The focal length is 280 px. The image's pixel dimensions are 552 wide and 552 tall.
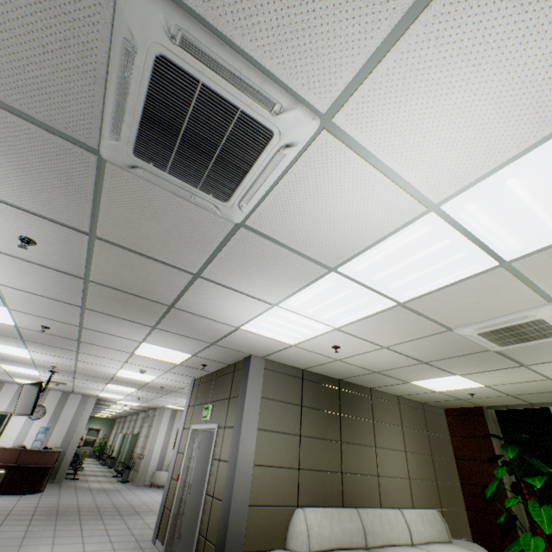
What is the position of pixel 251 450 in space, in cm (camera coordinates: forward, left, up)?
(440, 39, -279)

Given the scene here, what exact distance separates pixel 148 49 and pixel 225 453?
17.3 feet

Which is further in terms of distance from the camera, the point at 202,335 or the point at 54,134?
the point at 202,335

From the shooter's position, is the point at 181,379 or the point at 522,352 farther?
the point at 181,379

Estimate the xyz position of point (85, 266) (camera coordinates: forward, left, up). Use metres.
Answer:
(3.01, 2.07, 0.10)

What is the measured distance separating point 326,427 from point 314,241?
4.51 meters

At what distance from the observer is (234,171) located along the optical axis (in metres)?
1.73

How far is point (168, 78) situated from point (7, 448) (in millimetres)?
12589

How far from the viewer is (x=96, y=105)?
59.9 inches

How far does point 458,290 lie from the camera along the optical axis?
107 inches

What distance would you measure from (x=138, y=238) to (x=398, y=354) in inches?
160

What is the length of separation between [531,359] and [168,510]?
7233 millimetres

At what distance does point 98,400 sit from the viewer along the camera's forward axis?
1436 cm

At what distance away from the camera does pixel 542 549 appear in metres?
4.58

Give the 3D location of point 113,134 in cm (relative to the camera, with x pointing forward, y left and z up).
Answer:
(160, 94, 82)

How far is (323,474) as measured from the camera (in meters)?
4.95

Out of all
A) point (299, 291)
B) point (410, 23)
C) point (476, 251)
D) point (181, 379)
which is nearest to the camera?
point (410, 23)

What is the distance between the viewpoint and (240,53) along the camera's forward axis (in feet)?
4.17

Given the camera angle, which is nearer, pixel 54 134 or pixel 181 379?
pixel 54 134

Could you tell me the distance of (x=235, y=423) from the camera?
4664 mm

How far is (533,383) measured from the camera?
16.5 feet

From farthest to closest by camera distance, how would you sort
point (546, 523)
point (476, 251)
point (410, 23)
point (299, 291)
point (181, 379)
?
point (181, 379) → point (546, 523) → point (299, 291) → point (476, 251) → point (410, 23)

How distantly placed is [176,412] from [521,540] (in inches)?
551
